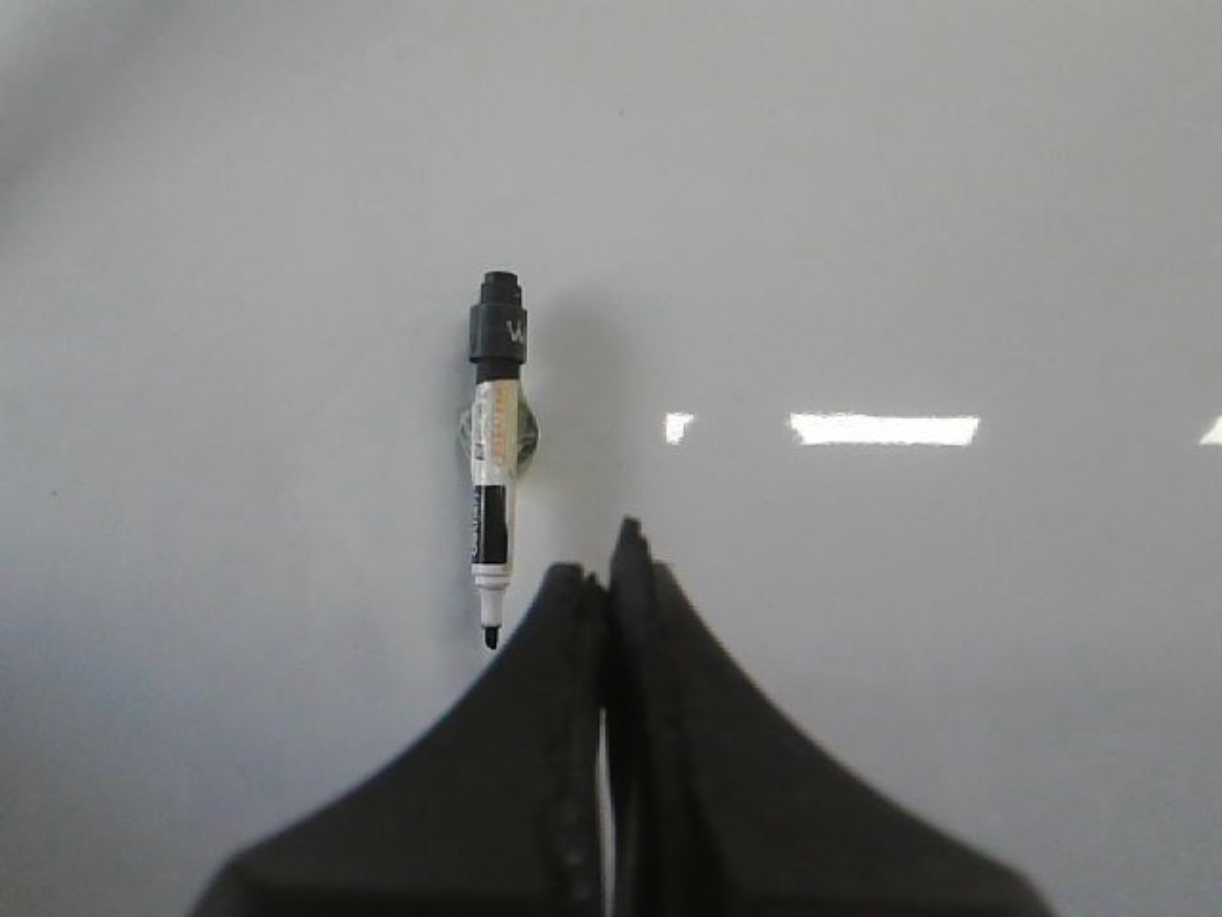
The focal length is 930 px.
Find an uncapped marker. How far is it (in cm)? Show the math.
Location: (491, 470)
Opposite edges: (470, 460), (518, 460)
Size in the image = 518 - 470 = 48 px
True size ≈ 1.7 cm
Depth = focal length × true size / size in the image = 930 × 1.7 / 48 = 32.9 cm
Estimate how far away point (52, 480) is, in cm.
36.3
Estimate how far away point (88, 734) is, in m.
0.357
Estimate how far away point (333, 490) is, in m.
0.364
